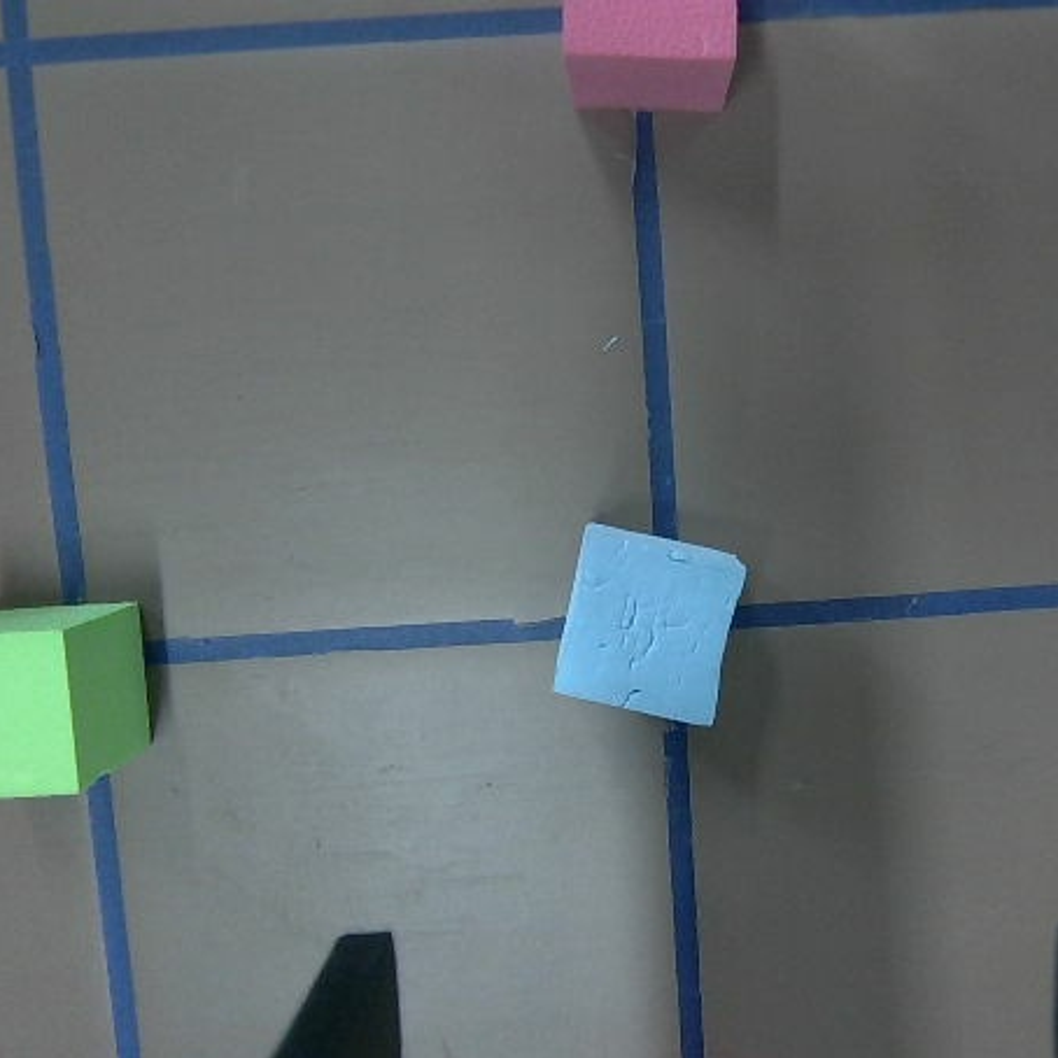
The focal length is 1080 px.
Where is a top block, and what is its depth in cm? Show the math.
Location: (637, 52)
Edge pixels: (567, 55), (735, 55)
Apparent span = 735 − 567 = 168 px
Actual span ≈ 5.6 cm
Distance from the camera = focal length × actual span ÷ apparent span = 1080 × 5.6 ÷ 168 = 36.0 cm
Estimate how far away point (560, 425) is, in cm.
43.5
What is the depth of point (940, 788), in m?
0.453
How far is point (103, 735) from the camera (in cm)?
40.5
